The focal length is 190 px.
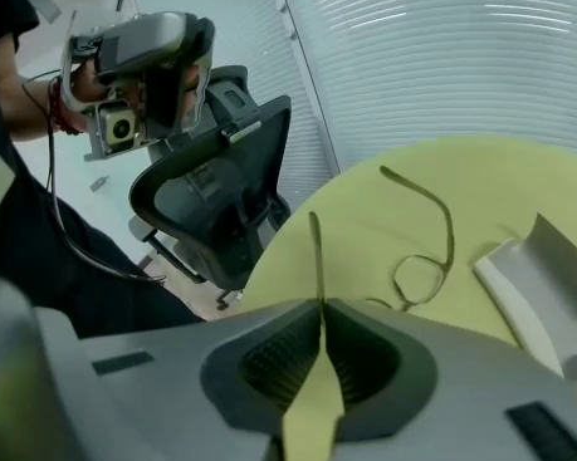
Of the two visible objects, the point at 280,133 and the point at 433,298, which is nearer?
the point at 433,298

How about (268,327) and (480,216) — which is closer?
(268,327)

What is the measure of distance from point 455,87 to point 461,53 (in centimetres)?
9.2

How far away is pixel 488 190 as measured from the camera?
200mm

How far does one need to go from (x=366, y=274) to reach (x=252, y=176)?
1.623 feet

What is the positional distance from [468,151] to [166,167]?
1.996ft

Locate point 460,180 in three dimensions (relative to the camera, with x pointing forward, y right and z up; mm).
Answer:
(241, 298, 80)

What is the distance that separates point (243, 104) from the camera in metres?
0.33

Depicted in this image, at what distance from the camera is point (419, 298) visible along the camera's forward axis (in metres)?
0.17

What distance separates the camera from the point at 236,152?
47.4 cm

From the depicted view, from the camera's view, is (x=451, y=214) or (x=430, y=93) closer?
(x=451, y=214)

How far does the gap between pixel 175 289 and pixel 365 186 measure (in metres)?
1.76

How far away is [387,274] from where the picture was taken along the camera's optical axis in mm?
202

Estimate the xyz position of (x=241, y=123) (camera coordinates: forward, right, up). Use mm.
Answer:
(335, -96, 205)

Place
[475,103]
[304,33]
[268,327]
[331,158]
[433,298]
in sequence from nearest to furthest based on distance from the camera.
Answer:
[268,327]
[433,298]
[475,103]
[304,33]
[331,158]

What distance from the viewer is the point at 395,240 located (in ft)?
0.75

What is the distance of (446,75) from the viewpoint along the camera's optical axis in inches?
11.02

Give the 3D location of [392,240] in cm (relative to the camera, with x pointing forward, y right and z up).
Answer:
(22.9, 13.8, -1.6)

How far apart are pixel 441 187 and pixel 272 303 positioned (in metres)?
0.32

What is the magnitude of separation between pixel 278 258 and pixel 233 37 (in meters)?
0.86

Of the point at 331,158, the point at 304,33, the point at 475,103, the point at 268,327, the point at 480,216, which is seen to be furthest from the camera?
the point at 331,158

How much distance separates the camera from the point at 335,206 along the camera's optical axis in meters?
0.33

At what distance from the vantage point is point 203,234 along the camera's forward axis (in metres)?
0.52
